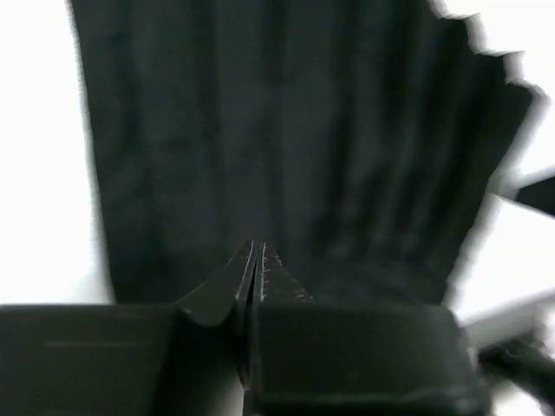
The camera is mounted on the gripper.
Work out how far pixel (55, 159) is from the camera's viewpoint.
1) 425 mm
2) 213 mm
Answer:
2) 213 mm
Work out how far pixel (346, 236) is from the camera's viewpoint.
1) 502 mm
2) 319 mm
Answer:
2) 319 mm
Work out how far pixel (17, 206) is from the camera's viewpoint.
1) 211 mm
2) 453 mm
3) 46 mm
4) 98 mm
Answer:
1) 211 mm
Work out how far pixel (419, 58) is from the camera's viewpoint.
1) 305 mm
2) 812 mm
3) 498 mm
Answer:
1) 305 mm
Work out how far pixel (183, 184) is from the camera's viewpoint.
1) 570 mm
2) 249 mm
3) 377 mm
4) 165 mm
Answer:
2) 249 mm
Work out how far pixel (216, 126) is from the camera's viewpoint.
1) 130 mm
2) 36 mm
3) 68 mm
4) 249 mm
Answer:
4) 249 mm
